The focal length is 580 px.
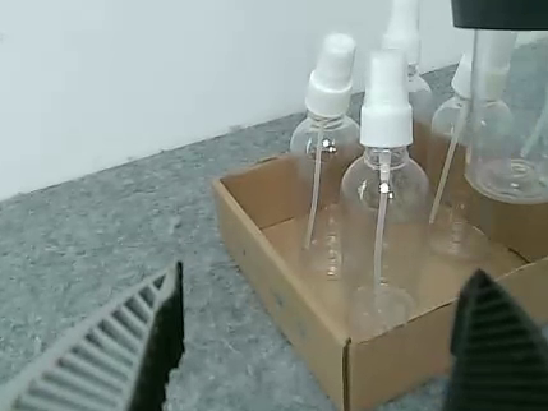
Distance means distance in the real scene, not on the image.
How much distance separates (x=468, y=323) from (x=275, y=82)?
43.8 cm

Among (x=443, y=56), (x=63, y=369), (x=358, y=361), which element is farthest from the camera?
(x=443, y=56)

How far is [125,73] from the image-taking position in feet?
1.516

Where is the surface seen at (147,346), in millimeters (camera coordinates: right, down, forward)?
(-21, 23, 96)

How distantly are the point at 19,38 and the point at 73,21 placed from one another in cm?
4.2

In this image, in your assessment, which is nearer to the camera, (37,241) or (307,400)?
(307,400)

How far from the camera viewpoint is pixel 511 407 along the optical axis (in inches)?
3.28

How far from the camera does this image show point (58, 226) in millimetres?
403

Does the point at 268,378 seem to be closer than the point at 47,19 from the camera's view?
Yes

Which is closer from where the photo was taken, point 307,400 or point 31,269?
point 307,400

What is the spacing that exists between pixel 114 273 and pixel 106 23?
0.658 ft

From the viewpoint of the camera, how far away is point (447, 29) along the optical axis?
556mm

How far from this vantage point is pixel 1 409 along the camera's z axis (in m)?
0.082

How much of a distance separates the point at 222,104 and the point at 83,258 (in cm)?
20.1

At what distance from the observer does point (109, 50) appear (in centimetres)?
44.7

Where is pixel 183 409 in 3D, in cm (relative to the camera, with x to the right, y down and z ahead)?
(-4.4, 9.9, 28.4)

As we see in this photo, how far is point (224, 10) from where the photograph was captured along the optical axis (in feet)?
1.524

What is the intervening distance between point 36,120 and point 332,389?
0.322 meters

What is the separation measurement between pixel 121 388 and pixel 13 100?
0.412m

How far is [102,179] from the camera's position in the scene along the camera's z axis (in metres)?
0.445

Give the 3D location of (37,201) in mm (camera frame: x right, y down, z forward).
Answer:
(-179, -3, 429)

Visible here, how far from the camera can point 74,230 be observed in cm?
39.8

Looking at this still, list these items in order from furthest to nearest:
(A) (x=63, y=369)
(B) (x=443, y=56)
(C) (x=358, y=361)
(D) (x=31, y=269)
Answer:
(B) (x=443, y=56) > (D) (x=31, y=269) > (C) (x=358, y=361) > (A) (x=63, y=369)
